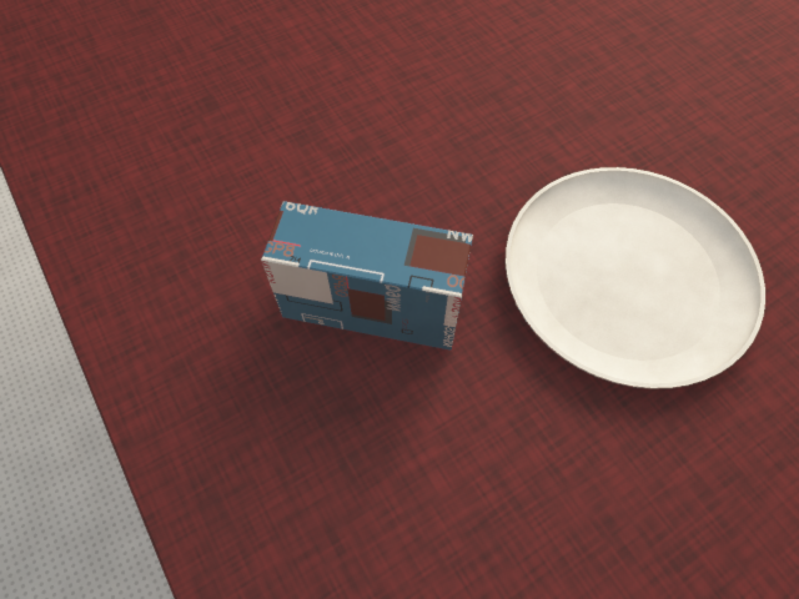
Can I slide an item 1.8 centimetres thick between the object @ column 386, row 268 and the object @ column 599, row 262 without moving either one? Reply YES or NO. YES
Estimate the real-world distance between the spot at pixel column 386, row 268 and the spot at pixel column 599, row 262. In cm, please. 17.3 centimetres
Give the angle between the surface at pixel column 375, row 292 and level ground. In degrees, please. 90°
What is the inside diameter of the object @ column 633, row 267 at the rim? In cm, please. 16.8 centimetres
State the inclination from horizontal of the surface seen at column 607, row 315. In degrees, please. 0°
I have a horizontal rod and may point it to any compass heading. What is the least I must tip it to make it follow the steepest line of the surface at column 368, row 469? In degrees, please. 0°
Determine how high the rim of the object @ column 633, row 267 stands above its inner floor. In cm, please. 1.3 centimetres
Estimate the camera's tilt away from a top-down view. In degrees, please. 28°
